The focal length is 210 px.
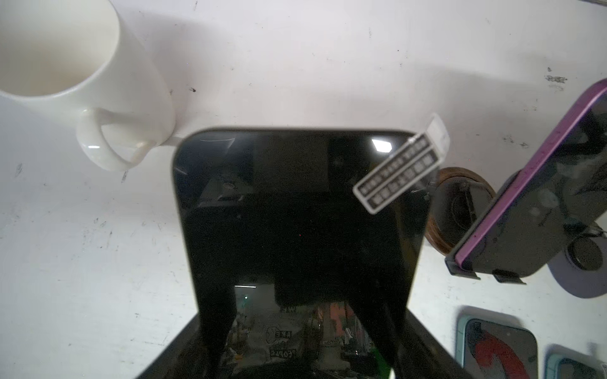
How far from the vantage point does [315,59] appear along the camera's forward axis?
0.854 ft

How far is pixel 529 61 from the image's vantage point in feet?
0.933

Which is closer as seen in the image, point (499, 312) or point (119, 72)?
point (119, 72)

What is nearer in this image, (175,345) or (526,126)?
(175,345)

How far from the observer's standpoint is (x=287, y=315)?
73 millimetres

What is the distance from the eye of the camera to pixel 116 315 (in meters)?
0.186

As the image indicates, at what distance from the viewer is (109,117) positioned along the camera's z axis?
0.477 feet

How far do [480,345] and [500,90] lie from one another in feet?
0.905

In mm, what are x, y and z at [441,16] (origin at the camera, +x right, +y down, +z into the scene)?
(190, -215, 290)

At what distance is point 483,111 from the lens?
26.1cm

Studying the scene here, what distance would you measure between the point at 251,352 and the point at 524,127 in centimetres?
36.5

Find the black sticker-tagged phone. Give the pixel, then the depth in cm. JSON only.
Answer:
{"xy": [296, 213], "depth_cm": 6.1}

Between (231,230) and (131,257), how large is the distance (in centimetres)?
20.0

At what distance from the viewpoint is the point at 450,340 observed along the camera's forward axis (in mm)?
202

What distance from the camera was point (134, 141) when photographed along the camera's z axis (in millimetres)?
182

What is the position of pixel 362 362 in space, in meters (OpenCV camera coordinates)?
(0.023, 0.062, 0.080)

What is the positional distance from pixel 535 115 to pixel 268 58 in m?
0.338

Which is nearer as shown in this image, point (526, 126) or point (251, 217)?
point (251, 217)
